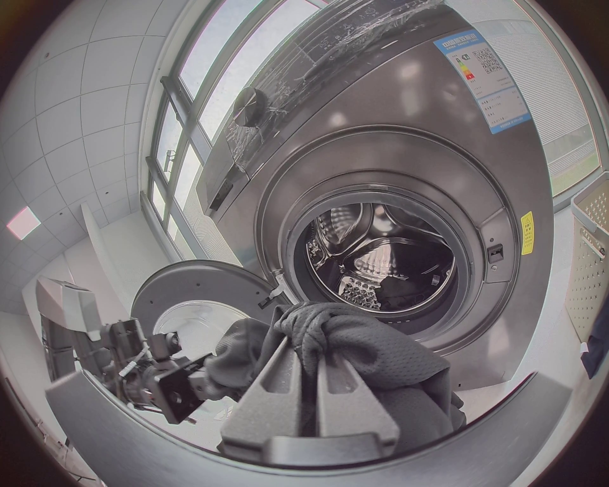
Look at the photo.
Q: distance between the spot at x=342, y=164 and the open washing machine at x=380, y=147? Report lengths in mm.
51 mm
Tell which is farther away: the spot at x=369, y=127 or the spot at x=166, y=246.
The spot at x=166, y=246
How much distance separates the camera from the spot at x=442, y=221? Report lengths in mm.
157 mm
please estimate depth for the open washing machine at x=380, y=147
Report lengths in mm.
158 mm
